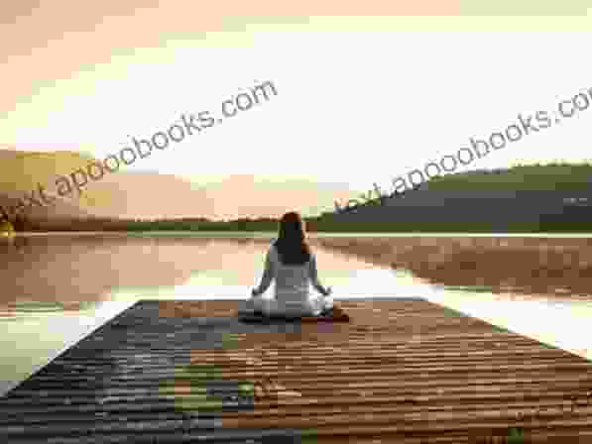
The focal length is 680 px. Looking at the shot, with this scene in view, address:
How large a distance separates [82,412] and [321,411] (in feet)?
5.45

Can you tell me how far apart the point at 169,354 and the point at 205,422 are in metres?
2.41

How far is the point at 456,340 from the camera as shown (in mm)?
7732

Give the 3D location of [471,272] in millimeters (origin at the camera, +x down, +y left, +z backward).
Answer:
(1500, -5251, -20412)

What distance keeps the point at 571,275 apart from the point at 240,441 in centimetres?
1732

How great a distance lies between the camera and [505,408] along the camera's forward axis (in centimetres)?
488

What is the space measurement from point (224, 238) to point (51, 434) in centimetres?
5355

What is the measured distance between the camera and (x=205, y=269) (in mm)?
21289

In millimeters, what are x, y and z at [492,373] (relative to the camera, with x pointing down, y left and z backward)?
(1335, -1732, -6018)

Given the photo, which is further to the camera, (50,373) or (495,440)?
(50,373)

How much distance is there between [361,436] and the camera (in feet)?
14.0

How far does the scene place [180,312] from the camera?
10350 millimetres

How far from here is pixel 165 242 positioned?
160 feet

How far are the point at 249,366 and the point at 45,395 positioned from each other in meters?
1.85

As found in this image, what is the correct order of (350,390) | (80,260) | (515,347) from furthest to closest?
1. (80,260)
2. (515,347)
3. (350,390)

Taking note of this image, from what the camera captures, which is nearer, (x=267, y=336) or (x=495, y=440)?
(x=495, y=440)

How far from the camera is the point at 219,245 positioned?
41.1m

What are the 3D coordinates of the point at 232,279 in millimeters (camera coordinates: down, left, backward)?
(1456, 1591, -17154)

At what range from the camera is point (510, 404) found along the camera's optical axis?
4.98m

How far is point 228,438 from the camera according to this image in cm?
425

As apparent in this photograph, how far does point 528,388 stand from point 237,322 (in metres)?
4.61

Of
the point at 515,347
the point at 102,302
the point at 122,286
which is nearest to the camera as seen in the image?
the point at 515,347

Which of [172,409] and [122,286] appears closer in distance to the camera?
[172,409]
